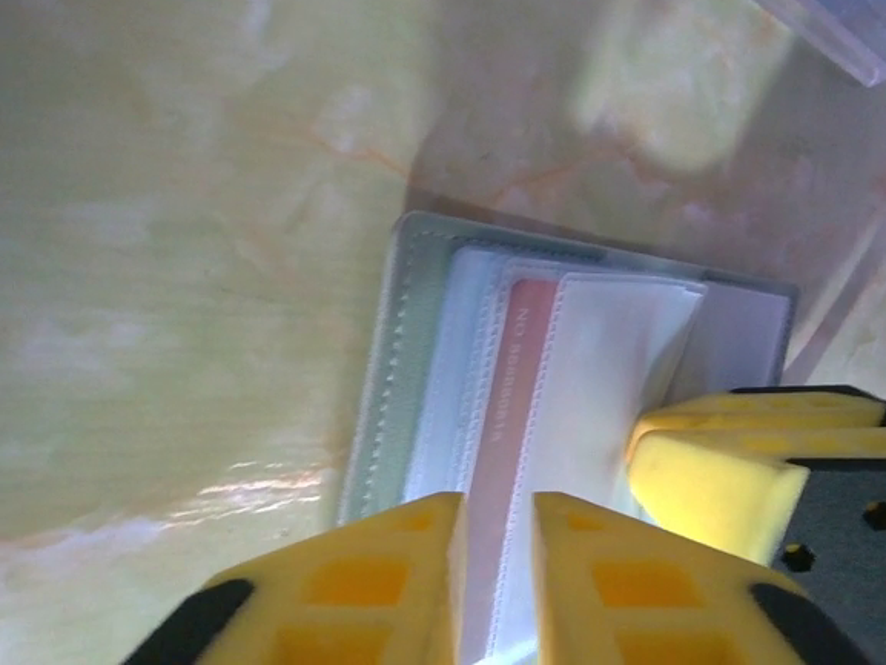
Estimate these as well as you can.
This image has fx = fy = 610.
the grey-green stitched bifold card holder at (739, 335) left/right from fingers - right: 73 mm
the grey-green stitched bifold card holder at (739, 335) forward offset from fingertips along the gripper's axis - 88 mm
